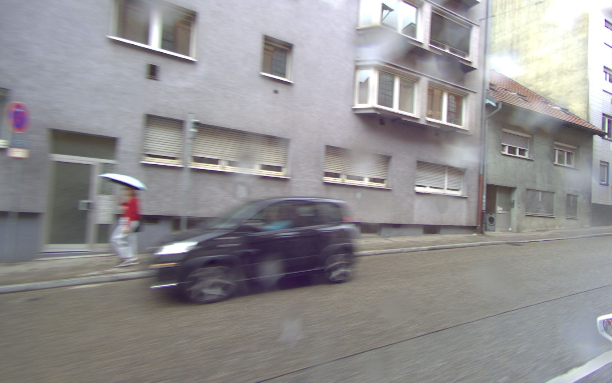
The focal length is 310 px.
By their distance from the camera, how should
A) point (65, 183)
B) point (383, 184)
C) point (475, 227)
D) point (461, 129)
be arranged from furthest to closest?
point (475, 227) → point (461, 129) → point (383, 184) → point (65, 183)

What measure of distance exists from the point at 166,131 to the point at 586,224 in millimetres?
21638

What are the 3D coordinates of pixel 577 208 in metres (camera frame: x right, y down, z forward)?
(15.05, 0.81, 17.58)

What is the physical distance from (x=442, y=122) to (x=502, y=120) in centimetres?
452

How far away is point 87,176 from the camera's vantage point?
734 centimetres

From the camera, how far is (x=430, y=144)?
12672mm

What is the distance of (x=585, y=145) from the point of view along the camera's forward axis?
59.1ft

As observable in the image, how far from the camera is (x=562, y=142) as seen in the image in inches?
676

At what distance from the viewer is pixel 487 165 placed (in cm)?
1427

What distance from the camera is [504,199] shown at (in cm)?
1539

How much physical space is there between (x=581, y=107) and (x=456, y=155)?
37.1 feet

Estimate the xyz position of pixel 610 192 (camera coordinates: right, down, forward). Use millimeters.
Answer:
(18659, -79, 19387)

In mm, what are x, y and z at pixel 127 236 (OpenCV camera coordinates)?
(-3727, 842, 6480)

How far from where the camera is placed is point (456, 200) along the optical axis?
43.9 feet

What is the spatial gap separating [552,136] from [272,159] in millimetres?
15772

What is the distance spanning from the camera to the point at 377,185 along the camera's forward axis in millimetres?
11504

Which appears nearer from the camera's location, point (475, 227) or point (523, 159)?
point (475, 227)

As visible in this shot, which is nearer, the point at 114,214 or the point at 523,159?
the point at 114,214

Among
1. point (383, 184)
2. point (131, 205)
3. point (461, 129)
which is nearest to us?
point (131, 205)

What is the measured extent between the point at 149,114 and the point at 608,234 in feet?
61.0

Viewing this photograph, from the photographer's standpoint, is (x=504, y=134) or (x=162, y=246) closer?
(x=162, y=246)

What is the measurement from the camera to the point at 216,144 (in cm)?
885

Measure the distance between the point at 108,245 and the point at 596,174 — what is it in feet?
82.5
